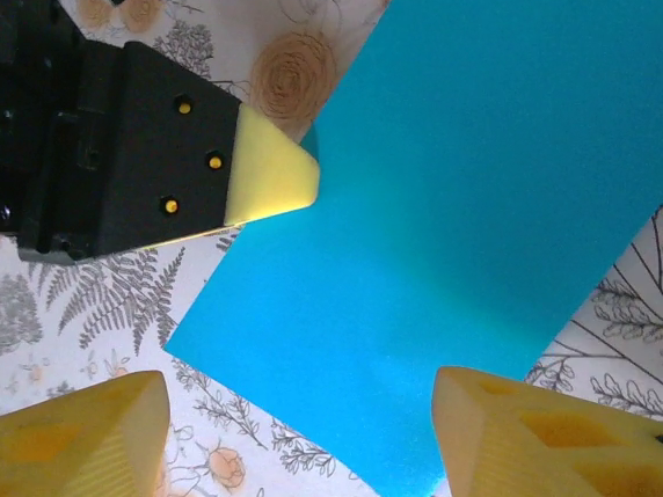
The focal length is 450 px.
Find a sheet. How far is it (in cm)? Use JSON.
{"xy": [453, 195], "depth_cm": 14.0}
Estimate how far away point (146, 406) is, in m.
0.082
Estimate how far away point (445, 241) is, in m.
0.140
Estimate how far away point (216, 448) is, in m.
0.192
